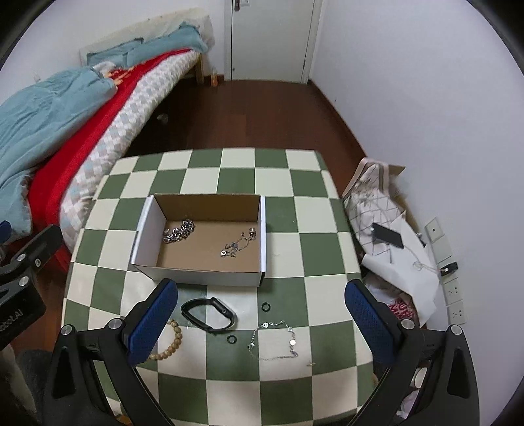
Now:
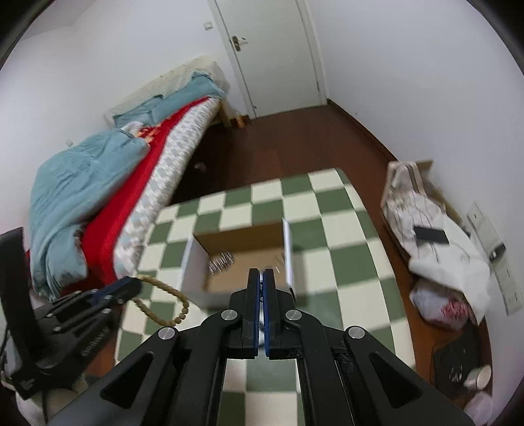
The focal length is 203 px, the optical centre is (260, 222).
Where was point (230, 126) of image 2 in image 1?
[202, 83]
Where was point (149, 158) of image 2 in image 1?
[114, 101]
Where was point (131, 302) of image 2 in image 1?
[75, 265]
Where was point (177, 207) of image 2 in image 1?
[136, 159]
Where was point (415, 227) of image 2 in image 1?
[374, 224]
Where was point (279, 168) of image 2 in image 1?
[244, 137]
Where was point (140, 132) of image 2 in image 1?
[110, 73]
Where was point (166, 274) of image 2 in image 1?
[117, 236]
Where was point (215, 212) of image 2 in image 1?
[179, 172]
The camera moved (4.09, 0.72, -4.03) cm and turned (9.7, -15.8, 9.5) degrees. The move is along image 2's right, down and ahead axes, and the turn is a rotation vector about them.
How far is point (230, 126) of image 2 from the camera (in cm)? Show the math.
Match in image 1: (202, 83)
Lens distortion: too large to triangulate
Estimated depth ~ 213.3 cm
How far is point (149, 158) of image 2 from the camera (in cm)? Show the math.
Match in image 1: (114, 101)
Lens distortion: too large to triangulate
Estimated depth ~ 81.2 cm
